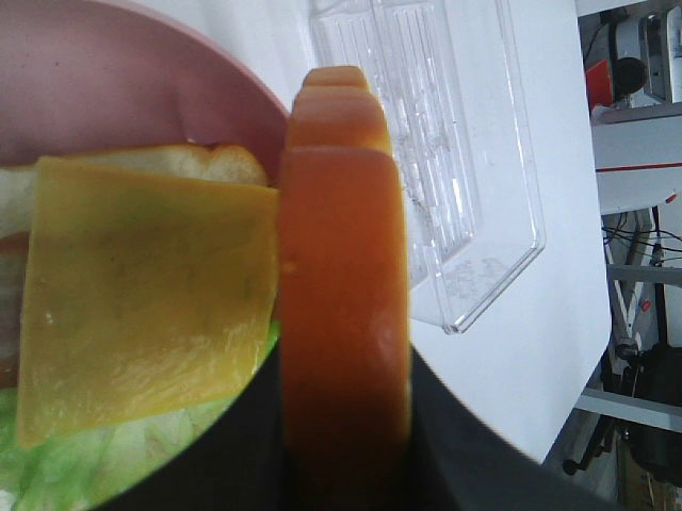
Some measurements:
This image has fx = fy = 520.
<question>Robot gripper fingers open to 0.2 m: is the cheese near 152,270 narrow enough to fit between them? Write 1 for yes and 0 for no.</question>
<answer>1</answer>
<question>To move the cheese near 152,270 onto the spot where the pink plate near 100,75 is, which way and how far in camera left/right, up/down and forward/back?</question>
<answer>left: 0.022 m, up: 0.067 m, forward: 0.012 m</answer>
